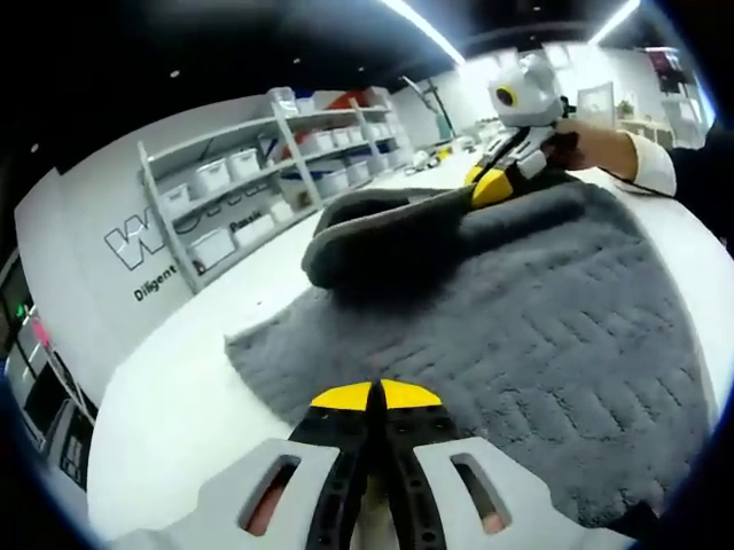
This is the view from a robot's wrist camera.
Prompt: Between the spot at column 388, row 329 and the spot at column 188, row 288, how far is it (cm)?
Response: 249.8 centimeters.

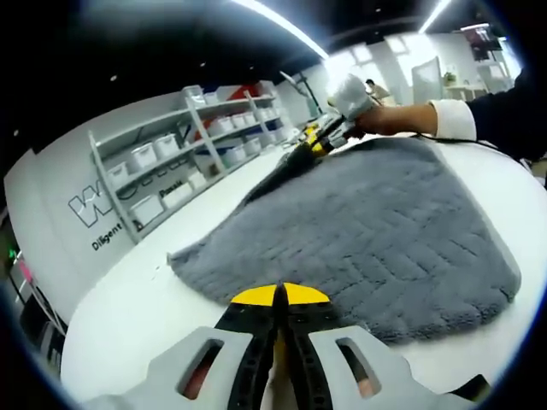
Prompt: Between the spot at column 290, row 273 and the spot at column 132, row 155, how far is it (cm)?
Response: 218.4 centimeters.

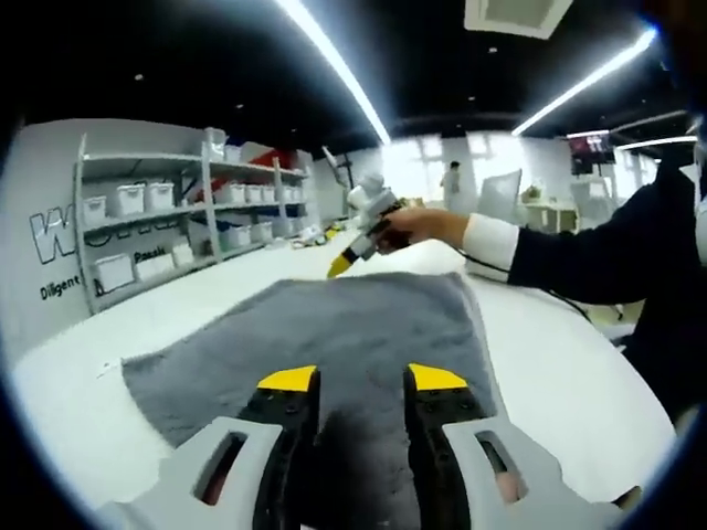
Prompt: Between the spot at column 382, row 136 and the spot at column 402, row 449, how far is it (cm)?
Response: 570.5 centimeters.

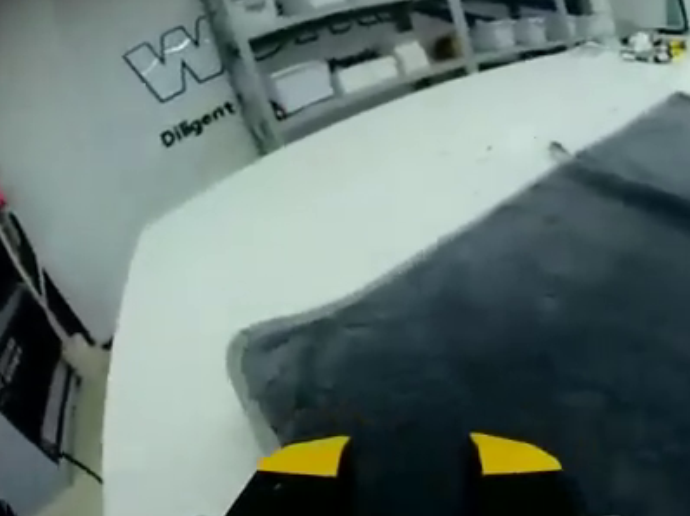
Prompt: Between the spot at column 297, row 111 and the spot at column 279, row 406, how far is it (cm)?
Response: 216.9 centimeters.

